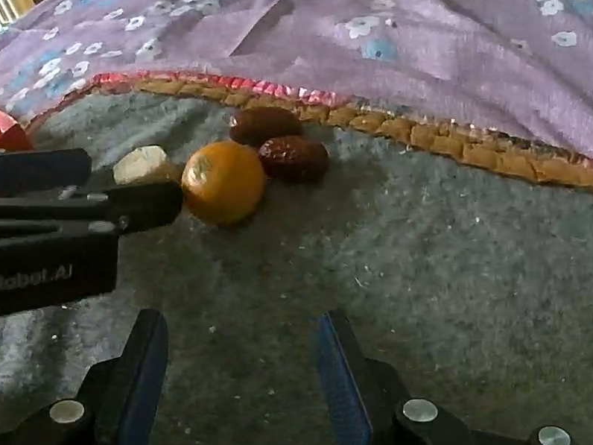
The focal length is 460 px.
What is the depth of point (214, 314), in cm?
16.1
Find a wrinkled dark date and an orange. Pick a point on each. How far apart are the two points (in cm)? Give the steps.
Wrinkled dark date: pixel (290, 157), depth ~ 18.3 cm
Orange: pixel (223, 177), depth ~ 17.2 cm
Difference in the image plane ~ 2.8 cm
Depth difference = 18.3 - 17.2 = 1.1 cm
Distance = sqrt(difference in the image plane**2 + depth difference**2) = sqrt(2.8**2 + 1.1**2) = 3.0 cm
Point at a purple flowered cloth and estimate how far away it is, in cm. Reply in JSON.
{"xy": [480, 29], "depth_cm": 21.6}
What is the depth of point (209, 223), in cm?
18.2
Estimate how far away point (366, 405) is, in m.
0.078
